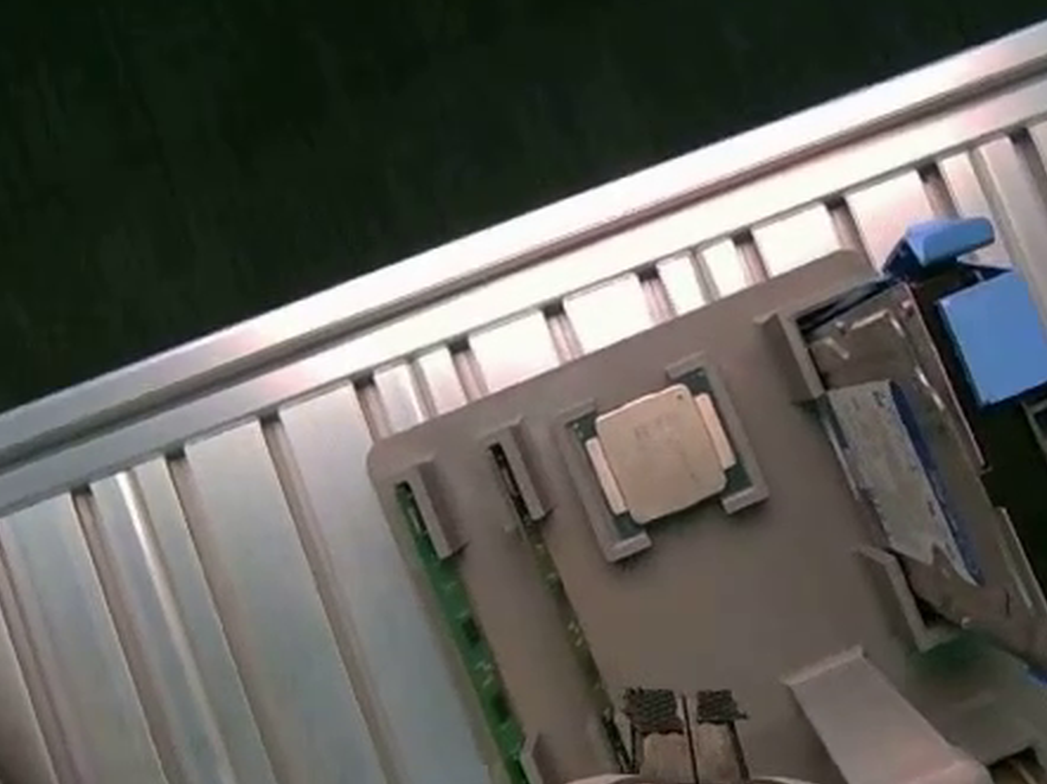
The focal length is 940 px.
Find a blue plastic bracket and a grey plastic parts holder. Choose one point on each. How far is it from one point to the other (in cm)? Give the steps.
Blue plastic bracket: pixel (993, 337), depth ≈ 20.6 cm
Grey plastic parts holder: pixel (771, 598), depth ≈ 35.1 cm
Gap across the image ≈ 9.9 cm
Depth gap = 35.1 - 20.6 = 14.5 cm
Total distance = √(gap across the image² + depth gap²) = √(9.9² + 14.5²) = 17.6 cm
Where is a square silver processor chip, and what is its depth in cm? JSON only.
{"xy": [664, 451], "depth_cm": 34.2}
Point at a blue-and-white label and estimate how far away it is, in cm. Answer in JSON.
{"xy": [913, 467], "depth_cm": 25.9}
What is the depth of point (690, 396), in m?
0.344
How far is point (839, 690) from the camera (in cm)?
32.1
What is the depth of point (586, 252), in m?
0.371
